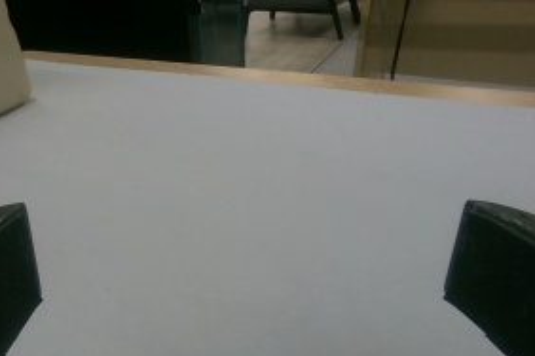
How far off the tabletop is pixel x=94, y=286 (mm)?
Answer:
0 millimetres
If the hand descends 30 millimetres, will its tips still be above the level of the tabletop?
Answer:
yes
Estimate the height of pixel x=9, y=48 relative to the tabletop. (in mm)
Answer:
58 millimetres
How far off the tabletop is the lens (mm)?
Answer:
147 millimetres
